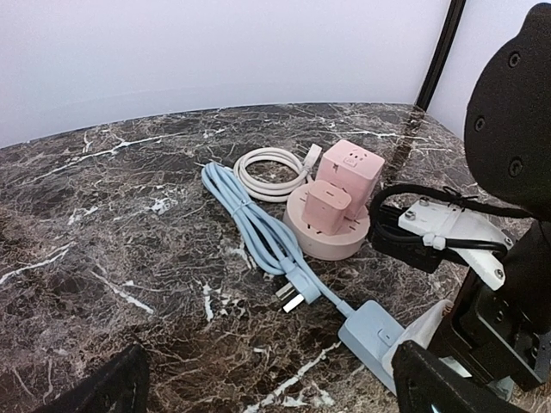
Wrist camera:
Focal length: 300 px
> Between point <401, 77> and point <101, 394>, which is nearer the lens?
point <101, 394>
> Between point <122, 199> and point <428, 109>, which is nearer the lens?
point <122, 199>
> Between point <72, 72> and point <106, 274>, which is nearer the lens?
point <106, 274>
